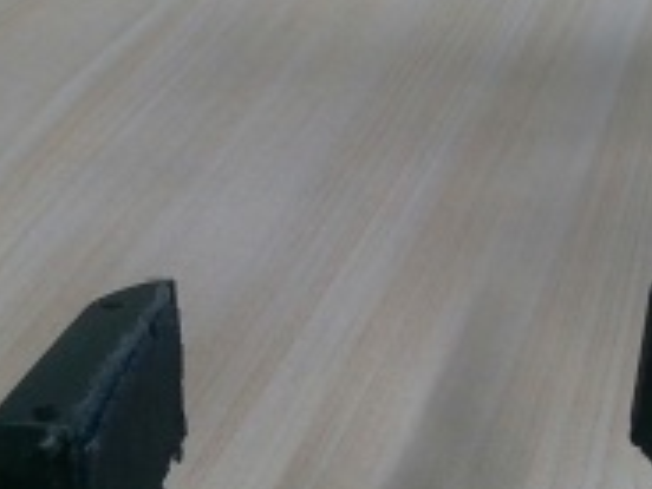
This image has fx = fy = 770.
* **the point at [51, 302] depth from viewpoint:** 6.1 inches.
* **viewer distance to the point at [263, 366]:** 5.9 inches.
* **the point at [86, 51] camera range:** 7.9 inches.
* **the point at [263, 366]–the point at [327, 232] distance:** 1.4 inches.
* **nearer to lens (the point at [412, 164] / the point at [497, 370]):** The point at [497, 370].
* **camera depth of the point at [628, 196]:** 7.3 inches.
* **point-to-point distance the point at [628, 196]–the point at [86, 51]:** 5.5 inches.
